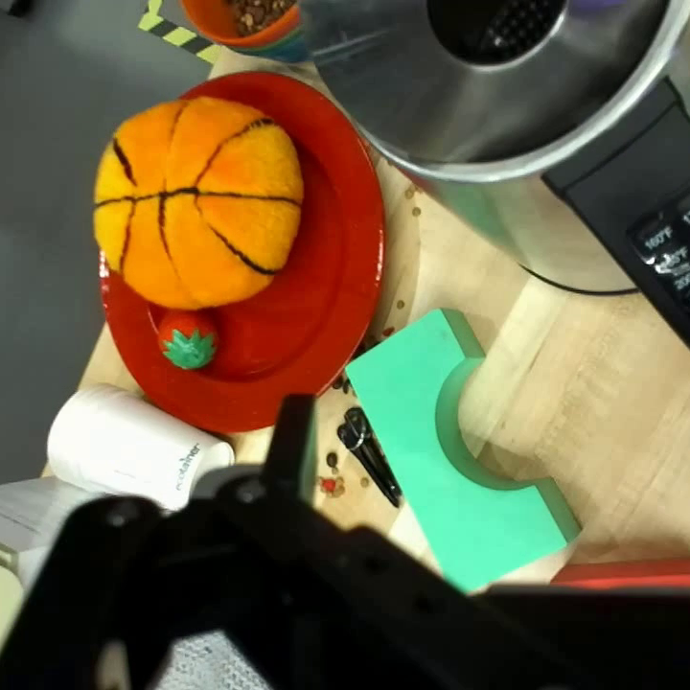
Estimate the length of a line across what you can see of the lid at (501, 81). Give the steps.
Real size ≈ 8.3 cm
Opposite edges: (325, 81), (624, 81)
Size in the image = 624 − 325 = 299 px
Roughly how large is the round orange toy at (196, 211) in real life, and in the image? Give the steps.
Real size ≈ 13.6 cm
Opposite edges: (183, 309), (212, 98)
Size in the image = √((212 − 183)² + (309 − 98)²) = 213 px
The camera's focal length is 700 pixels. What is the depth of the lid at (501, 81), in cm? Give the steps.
Distance = focal length × real size / size in the image = 700 × 8.3 / 299 = 19.4 cm
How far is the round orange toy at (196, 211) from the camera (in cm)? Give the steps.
Distance = focal length × real size / size in the image = 700 × 13.6 / 213 = 44.7 cm
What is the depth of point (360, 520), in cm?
48.0
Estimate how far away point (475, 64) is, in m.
0.19
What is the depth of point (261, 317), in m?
0.51
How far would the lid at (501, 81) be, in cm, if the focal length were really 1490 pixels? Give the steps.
Distance = focal length × real size / size in the image = 1490 × 8.3 / 299 = 41.4 cm
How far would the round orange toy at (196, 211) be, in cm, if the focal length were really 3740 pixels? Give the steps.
Distance = focal length × real size / size in the image = 3740 × 13.6 / 213 = 238.8 cm
